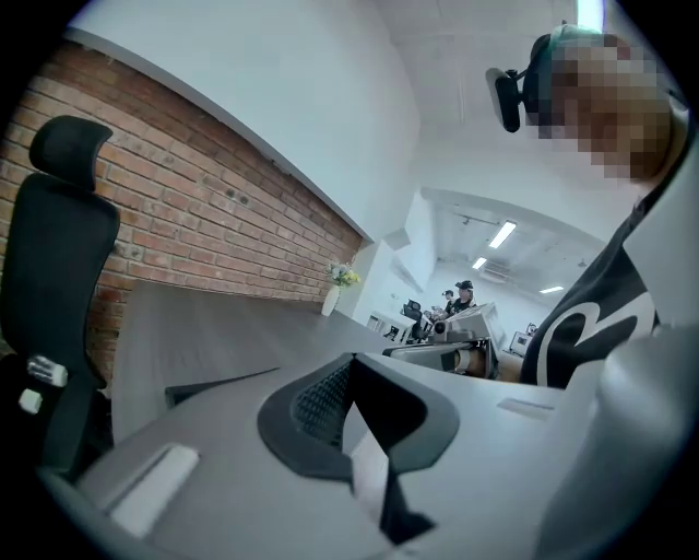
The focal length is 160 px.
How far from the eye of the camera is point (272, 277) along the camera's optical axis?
0.892 meters

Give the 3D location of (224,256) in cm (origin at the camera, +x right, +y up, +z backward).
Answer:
(-57.8, 9.9, -63.8)

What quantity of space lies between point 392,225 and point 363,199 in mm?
419

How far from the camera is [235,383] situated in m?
0.279

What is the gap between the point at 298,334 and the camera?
65.3 centimetres

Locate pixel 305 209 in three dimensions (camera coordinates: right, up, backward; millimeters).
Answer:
(-274, 409, -918)

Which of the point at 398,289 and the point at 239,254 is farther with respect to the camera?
the point at 398,289

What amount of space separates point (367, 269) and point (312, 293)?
53.0cm

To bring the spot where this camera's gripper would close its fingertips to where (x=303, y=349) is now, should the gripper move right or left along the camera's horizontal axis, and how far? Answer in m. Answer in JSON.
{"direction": "left", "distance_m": 0.181}

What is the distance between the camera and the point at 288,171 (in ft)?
2.274

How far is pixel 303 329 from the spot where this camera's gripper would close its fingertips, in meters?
0.664

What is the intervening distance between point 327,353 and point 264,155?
35.80 inches

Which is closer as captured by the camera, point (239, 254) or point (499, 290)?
point (239, 254)

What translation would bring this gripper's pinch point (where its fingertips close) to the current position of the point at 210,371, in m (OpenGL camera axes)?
(-0.324, -0.156, -0.161)

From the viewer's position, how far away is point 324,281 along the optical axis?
129.3 centimetres

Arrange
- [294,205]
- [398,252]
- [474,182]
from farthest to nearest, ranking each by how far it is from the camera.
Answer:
1. [398,252]
2. [474,182]
3. [294,205]

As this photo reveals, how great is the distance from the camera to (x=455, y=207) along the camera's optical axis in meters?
2.754

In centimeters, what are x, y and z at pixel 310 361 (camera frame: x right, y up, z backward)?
(-13.3, -27.5, -49.9)

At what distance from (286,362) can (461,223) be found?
4.111 m

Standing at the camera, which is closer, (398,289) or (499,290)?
(398,289)

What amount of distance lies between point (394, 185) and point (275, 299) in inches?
54.38

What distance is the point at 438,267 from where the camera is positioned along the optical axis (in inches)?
206.74

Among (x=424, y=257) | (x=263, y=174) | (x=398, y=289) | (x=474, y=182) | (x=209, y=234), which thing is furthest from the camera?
(x=424, y=257)

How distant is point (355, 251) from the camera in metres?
1.505

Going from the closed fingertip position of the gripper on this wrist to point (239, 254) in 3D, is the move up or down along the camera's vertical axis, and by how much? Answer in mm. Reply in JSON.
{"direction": "up", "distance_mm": 168}

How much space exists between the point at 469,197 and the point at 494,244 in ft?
9.741

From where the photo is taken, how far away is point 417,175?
146.8cm
